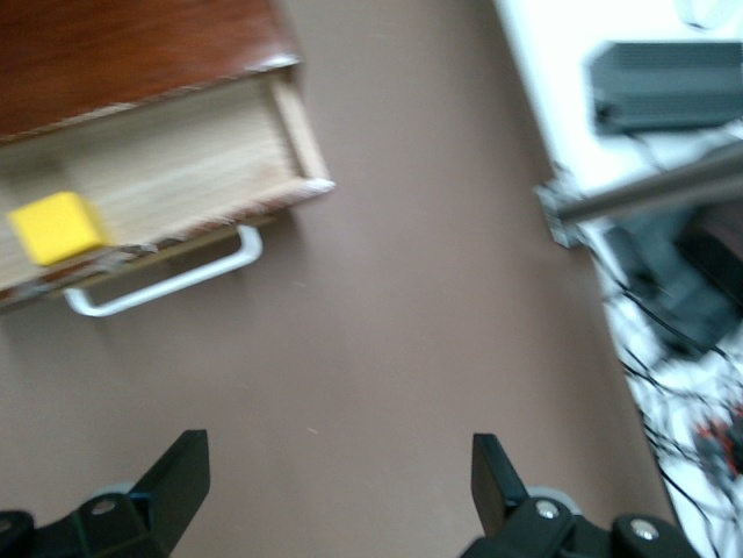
> How far off is the handle from the fingertips in each gripper direction? Report lengths in cm.
left by 13.4, up by 5.6 and forward by 38.9
> Robot, how far forward along the tool axis is the yellow block from your fingertips? Report lengths in cm. Leave out the unit.
22.0
> In image terms, is the yellow block left of the end effector? (Y/N)
Y
